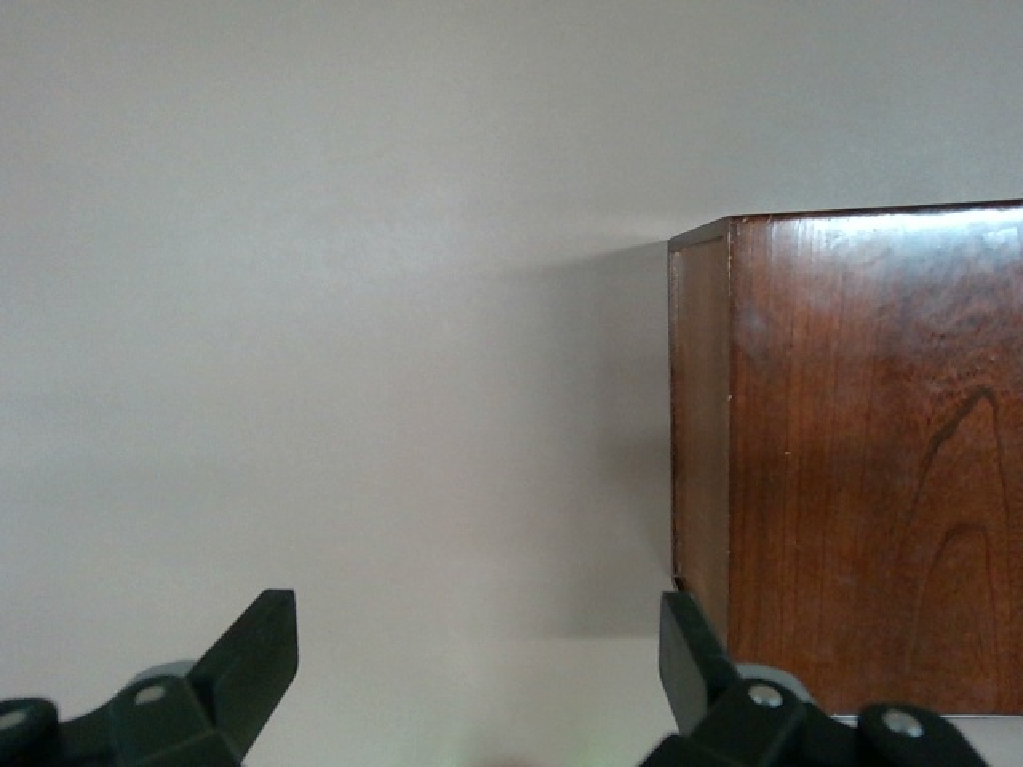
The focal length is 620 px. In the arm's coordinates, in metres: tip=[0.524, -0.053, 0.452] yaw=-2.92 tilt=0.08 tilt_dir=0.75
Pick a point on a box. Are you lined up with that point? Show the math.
Box: at (871, 480)
Spot straight below the gripper: (537, 394)
Error right in the image ≈ 0.223 m
Error up in the image ≈ -0.031 m
Image right, in the arm's axes = (cos(yaw), sin(yaw)) = (cos(-2.92), sin(-2.92)) = (-0.976, -0.220)
Image up, in the arm's axes = (-sin(yaw), cos(yaw)) = (0.220, -0.976)
Move = error right * image right + error up * image up = 0.223 * (-0.976, -0.220) + (-0.031) * (0.220, -0.976) = (-0.224, -0.019) m
New position = tip + move = (0.524, -0.053) + (-0.224, -0.019) = (0.300, -0.072) m
Length of the move = sqrt((-0.224)^2 + (-0.019)^2) = 0.225 m
Lined up (within 0.02 m)? 0.225 >= 0.02, so no
